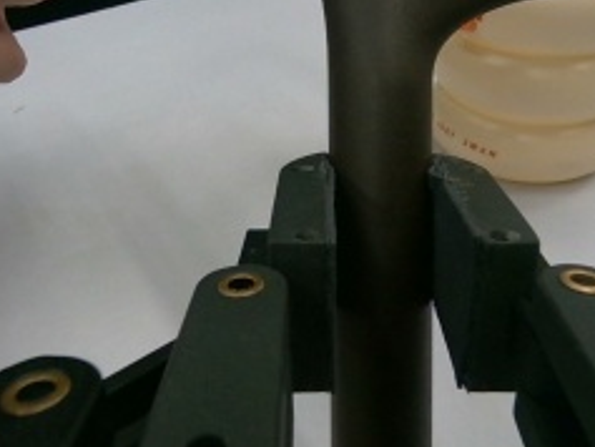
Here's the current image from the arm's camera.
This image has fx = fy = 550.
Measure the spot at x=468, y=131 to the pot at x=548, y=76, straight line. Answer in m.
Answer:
Roughly 0.045 m
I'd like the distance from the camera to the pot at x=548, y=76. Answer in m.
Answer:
Roughly 0.215 m
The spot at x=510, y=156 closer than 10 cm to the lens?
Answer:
No
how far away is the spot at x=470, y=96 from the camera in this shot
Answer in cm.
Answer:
Roughly 23.8 cm
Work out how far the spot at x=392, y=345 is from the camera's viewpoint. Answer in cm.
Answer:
Roughly 10.0 cm
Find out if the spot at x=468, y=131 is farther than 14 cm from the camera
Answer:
Yes
